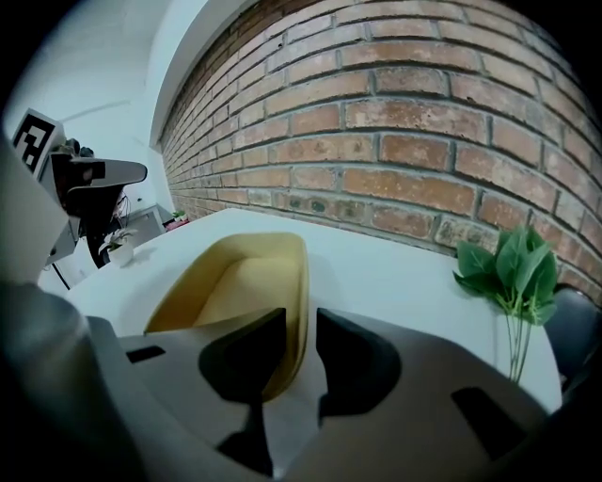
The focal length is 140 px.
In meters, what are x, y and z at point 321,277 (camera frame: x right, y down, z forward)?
(0.027, 0.049, 0.180)

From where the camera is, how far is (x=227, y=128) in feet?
1.182

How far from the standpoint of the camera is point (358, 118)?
182 millimetres

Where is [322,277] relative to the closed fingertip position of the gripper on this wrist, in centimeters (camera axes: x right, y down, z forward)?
(3.5, -0.4, 7.3)

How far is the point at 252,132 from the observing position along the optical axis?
314 mm

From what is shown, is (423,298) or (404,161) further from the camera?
(404,161)

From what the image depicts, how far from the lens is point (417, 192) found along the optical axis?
7.17 inches

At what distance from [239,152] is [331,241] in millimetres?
380

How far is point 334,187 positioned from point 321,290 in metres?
0.195

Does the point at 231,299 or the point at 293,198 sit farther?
the point at 293,198

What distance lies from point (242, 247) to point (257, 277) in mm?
43

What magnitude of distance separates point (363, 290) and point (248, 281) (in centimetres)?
13.5

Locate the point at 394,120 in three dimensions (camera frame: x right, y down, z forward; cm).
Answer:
(14.3, -18.2, 15.5)

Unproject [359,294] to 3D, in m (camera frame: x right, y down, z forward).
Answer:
(0.068, 0.062, 0.150)

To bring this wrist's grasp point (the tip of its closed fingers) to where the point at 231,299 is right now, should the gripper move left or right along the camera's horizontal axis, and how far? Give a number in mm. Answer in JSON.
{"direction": "left", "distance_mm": 70}

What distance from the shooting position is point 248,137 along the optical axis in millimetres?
329

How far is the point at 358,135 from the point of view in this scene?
196 mm

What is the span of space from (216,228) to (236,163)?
22.4 centimetres

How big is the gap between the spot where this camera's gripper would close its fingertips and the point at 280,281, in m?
0.051

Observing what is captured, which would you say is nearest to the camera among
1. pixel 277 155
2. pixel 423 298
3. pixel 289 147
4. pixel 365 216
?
pixel 423 298

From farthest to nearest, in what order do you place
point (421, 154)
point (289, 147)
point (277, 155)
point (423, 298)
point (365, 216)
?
point (277, 155) → point (289, 147) → point (365, 216) → point (421, 154) → point (423, 298)

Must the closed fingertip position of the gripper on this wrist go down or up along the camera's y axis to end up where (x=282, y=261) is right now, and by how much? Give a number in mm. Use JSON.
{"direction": "up", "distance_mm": 27}

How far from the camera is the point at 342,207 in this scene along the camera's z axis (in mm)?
270

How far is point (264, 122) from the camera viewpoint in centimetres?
28.2

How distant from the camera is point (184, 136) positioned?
0.573m

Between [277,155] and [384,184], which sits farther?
[277,155]

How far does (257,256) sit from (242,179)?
346 mm
